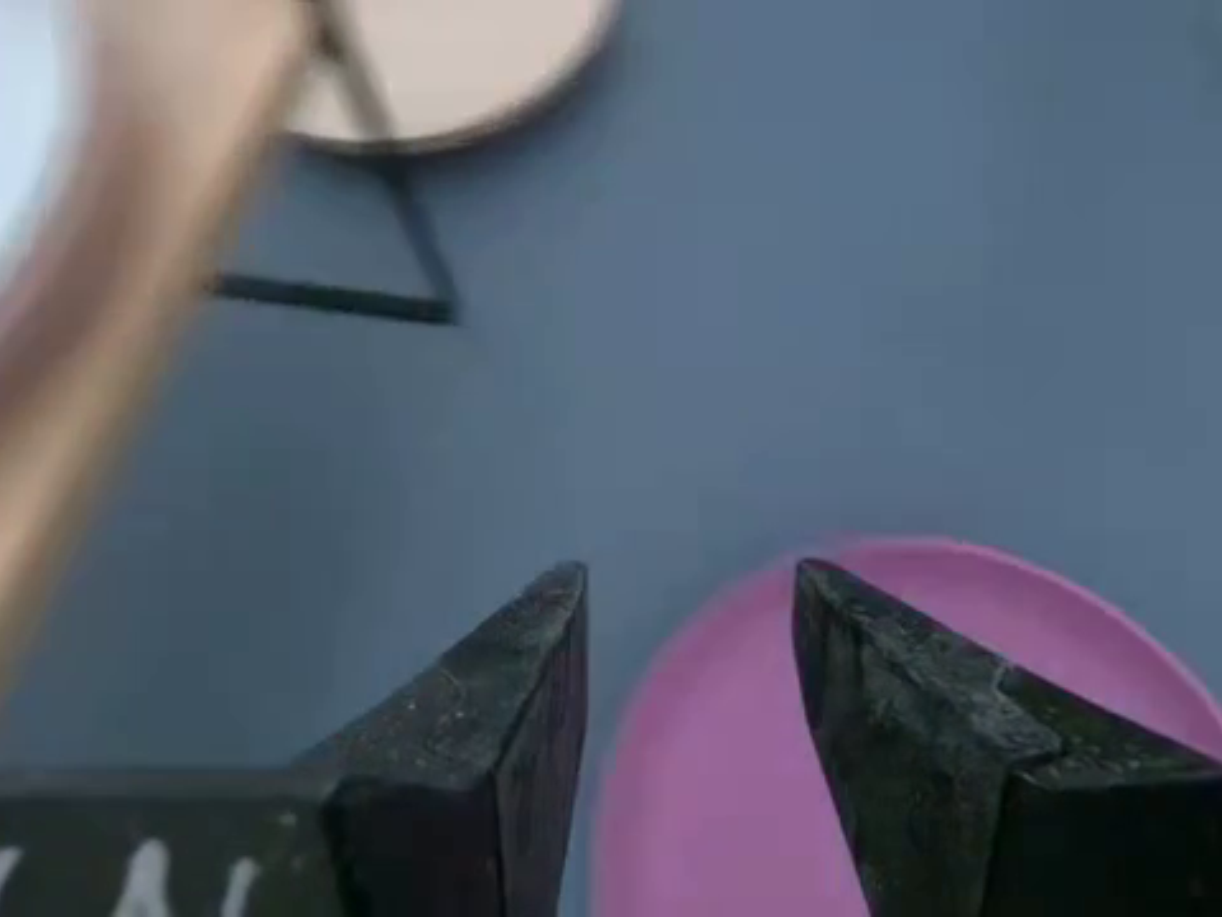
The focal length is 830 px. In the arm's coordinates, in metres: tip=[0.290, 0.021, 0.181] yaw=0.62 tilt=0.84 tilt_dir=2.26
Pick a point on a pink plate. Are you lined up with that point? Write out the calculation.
Pink plate: pixel (721, 844)
Where the gripper would land if it went straight down: (696, 784)
Gap right in the image ≈ 0.007 m
Gap up in the image ≈ -0.017 m
Image right, in the arm's axes = (cos(yaw), sin(yaw)) = (cos(0.62), sin(0.62)) = (0.814, 0.581)
Image up, in the arm's axes = (-sin(yaw), cos(yaw)) = (-0.581, 0.814)
Move = gap right * image right + gap up * image up = 0.007 * (0.814, 0.581) + (-0.017) * (-0.581, 0.814) = (0.016, -0.010) m
Goal = tip + move = (0.290, 0.021) + (0.016, -0.010) = (0.306, 0.011) m
Length of the move = sqrt(0.016^2 + (-0.010)^2) = 0.019 m
Lined up (within 0.02 m)? 0.019 < 0.02, so yes
